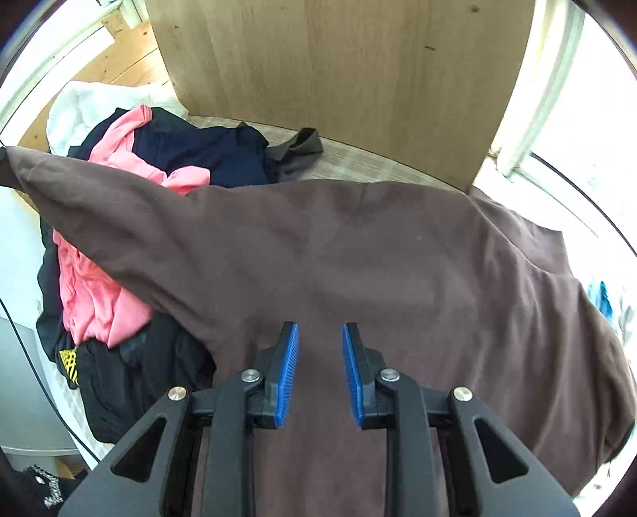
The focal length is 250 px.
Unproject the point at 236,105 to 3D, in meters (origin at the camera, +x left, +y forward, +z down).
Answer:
(0.118, 0.289, -0.238)

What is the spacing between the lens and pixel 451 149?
0.621ft

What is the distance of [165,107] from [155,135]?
6.01 inches

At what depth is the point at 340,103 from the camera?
22.5cm

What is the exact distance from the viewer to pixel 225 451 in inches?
1.80

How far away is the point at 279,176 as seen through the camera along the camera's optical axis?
9.53 inches

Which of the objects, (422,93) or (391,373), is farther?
(422,93)

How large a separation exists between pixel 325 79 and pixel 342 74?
0.077 feet

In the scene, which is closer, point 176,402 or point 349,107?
point 176,402

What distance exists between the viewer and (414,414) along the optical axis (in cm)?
5.8

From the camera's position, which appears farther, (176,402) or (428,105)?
(428,105)

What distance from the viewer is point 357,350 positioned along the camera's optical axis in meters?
0.094

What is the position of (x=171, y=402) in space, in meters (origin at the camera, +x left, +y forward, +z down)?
(0.047, 0.061, 0.044)

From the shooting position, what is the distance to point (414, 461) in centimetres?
4.2

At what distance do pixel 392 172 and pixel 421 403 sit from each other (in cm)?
24.5

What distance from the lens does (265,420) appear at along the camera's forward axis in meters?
0.064
